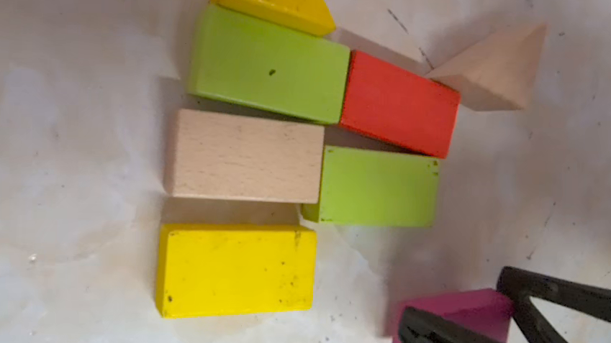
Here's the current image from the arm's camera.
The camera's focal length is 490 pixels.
<question>Imagine someone sliding the tan triangular block at [496, 69] over to the lime green block at [266, 64]. Right or left, in the image?
(a) right
(b) left</question>
<answer>b</answer>
<question>From the camera's view, does the tan triangular block at [496, 69] sit to the right or to the left of the red block at [399, 103]?
(a) left
(b) right</question>
<answer>b</answer>
<question>Is the red block at [399, 103] over 0.013 meters wide?
(a) No
(b) Yes</question>
<answer>b</answer>
